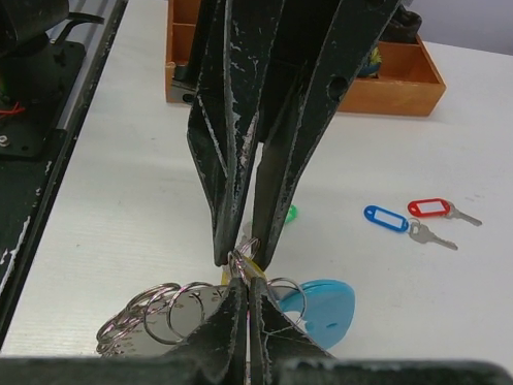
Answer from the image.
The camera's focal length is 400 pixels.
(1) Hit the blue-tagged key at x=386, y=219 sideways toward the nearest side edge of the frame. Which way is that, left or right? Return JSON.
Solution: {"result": "right"}
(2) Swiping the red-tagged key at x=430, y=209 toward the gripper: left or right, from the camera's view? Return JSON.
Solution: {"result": "left"}
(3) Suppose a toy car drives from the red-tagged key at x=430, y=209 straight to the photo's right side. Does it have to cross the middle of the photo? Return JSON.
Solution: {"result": "no"}
